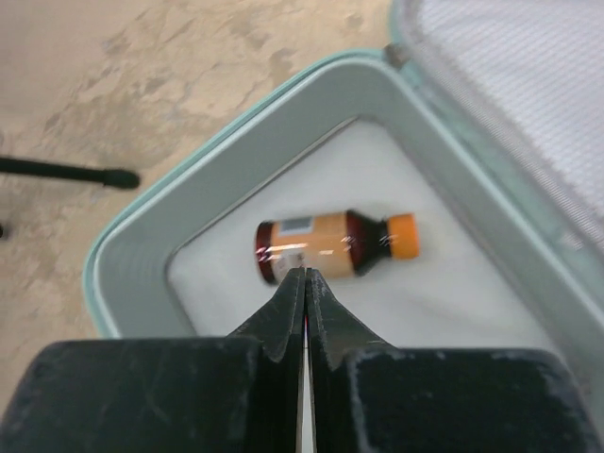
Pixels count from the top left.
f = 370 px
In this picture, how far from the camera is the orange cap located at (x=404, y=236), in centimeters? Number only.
21.3
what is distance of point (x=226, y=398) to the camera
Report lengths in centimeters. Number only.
3.1
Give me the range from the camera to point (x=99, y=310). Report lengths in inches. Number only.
8.6
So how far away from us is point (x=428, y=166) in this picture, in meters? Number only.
0.250
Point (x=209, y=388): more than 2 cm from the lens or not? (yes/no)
yes
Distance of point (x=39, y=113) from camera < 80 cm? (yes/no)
yes
